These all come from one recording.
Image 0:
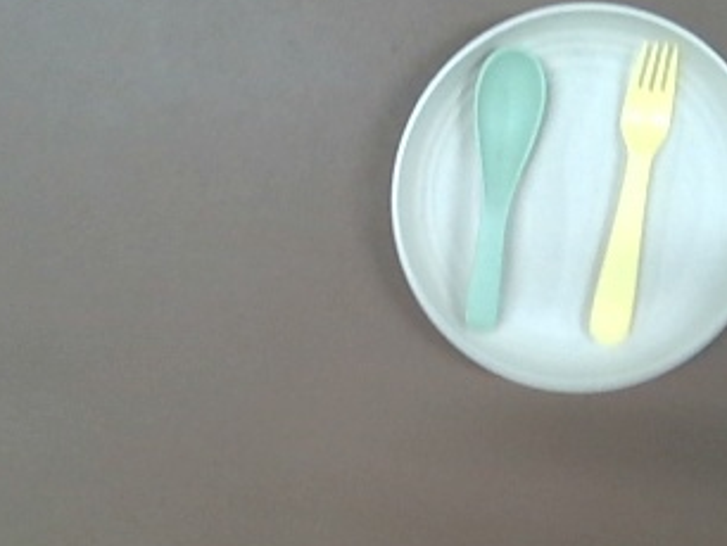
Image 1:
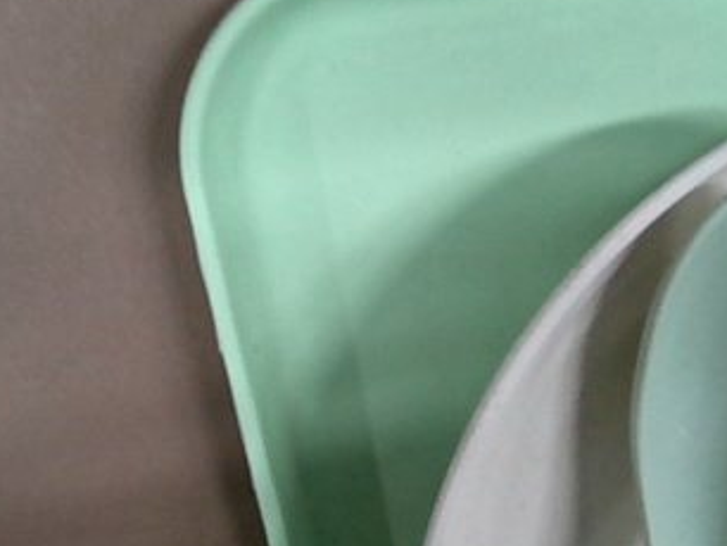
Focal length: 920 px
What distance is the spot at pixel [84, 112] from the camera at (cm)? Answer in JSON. {"result_cm": 16.2}
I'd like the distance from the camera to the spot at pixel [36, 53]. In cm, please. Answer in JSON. {"result_cm": 15.9}
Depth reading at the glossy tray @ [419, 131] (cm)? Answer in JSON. {"result_cm": 17.0}
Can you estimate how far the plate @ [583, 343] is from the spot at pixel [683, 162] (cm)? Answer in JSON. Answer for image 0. {"result_cm": 11.2}
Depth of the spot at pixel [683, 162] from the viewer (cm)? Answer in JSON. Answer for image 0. {"result_cm": 48.4}
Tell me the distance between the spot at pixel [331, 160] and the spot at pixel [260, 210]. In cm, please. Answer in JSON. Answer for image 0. {"result_cm": 4.8}
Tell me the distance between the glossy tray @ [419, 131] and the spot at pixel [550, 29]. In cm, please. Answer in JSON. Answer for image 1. {"result_cm": 3.2}
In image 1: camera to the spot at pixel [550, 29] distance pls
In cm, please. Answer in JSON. {"result_cm": 17.4}
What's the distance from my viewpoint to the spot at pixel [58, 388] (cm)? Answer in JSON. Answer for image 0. {"result_cm": 54.8}
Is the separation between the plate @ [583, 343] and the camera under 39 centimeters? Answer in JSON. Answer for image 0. {"result": false}
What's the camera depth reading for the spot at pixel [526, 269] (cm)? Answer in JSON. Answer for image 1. {"result_cm": 18.1}
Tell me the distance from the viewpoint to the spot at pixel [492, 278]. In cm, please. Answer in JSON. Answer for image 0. {"result_cm": 49.4}
